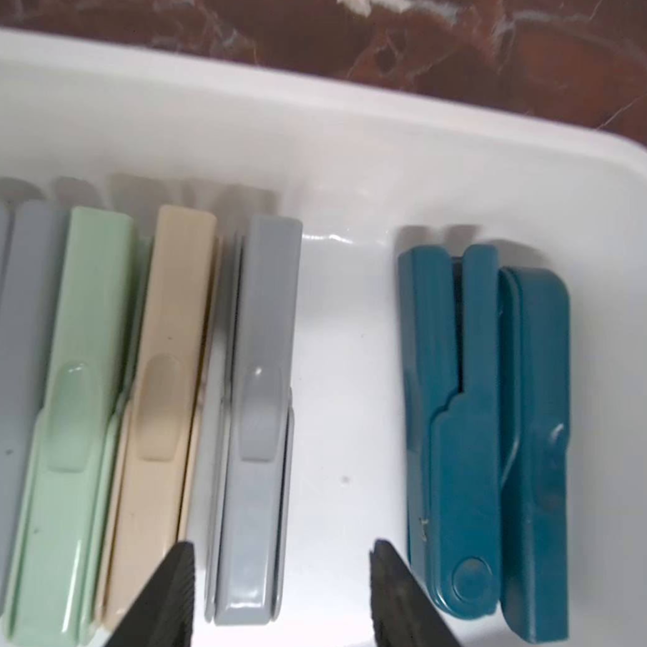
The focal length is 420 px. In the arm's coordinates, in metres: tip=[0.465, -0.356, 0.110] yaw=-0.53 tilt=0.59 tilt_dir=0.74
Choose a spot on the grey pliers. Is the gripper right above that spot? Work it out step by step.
Grey pliers: at (257, 409)
Where the gripper would land: (252, 495)
Gap right in the image ≈ 0.002 m
Gap up in the image ≈ 0.029 m
Image right, in the arm's axes = (cos(yaw), sin(yaw)) = (cos(-0.53), sin(-0.53)) = (0.863, -0.506)
Image up, in the arm's axes = (-sin(yaw), cos(yaw)) = (0.506, 0.863)
Move = gap right × image right + gap up × image up = 0.002 × (0.863, -0.506) + 0.029 × (0.506, 0.863) = (0.016, 0.024) m
Goal = tip + move = (0.465, -0.356) + (0.016, 0.024) = (0.481, -0.332) m
Length of the move = √(0.016² + 0.024²) = 0.029 m
Lined up (within 0.02 m)? 0.029 ≥ 0.02, so no
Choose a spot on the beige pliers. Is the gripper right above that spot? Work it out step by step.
Beige pliers: at (162, 409)
Where the gripper would land: (252, 495)
Gap right in the image ≈ -0.031 m
Gap up in the image ≈ 0.029 m
Image right, in the arm's axes = (cos(yaw), sin(yaw)) = (cos(-0.53), sin(-0.53)) = (0.863, -0.506)
Image up, in the arm's axes = (-sin(yaw), cos(yaw)) = (0.506, 0.863)
Move = gap right × image right + gap up × image up = -0.031 × (0.863, -0.506) + 0.029 × (0.506, 0.863) = (-0.012, 0.041) m
Goal = tip + move = (0.465, -0.356) + (-0.012, 0.041) = (0.453, -0.315) m
Length of the move = √((-0.012)² + 0.041²) = 0.043 m
Lined up (within 0.02 m)? 0.043 ≥ 0.02, so no
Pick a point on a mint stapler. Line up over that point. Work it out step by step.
Mint stapler: at (73, 409)
Where the gripper would land: (252, 495)
Gap right in the image ≈ -0.060 m
Gap up in the image ≈ 0.030 m
Image right, in the arm's axes = (cos(yaw), sin(yaw)) = (cos(-0.53), sin(-0.53)) = (0.863, -0.506)
Image up, in the arm's axes = (-sin(yaw), cos(yaw)) = (0.506, 0.863)
Move = gap right × image right + gap up × image up = -0.060 × (0.863, -0.506) + 0.030 × (0.506, 0.863) = (-0.037, 0.056) m
Goal = tip + move = (0.465, -0.356) + (-0.037, 0.056) = (0.428, -0.300) m
Length of the move = √((-0.037)² + 0.056²) = 0.067 m
Lined up before moving (within 0.02 m)? 0.067 ≥ 0.02, so no
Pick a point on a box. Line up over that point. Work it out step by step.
Box: at (527, 143)
Where the gripper would land: (252, 495)
Gap right in the image ≈ 0.088 m
Gap up in the image ≈ 0.112 m
Image right, in the arm's axes = (cos(yaw), sin(yaw)) = (cos(-0.53), sin(-0.53)) = (0.863, -0.506)
Image up, in the arm's axes = (-sin(yaw), cos(yaw)) = (0.506, 0.863)
Move = gap right × image right + gap up × image up = 0.088 × (0.863, -0.506) + 0.112 × (0.506, 0.863) = (0.133, 0.052) m
Goal = tip + move = (0.465, -0.356) + (0.133, 0.052) = (0.598, -0.304) m
Length of the move = √(0.133² + 0.052²) = 0.143 m
Lined up before moving (within 0.02 m)? 0.143 ≥ 0.02, so no
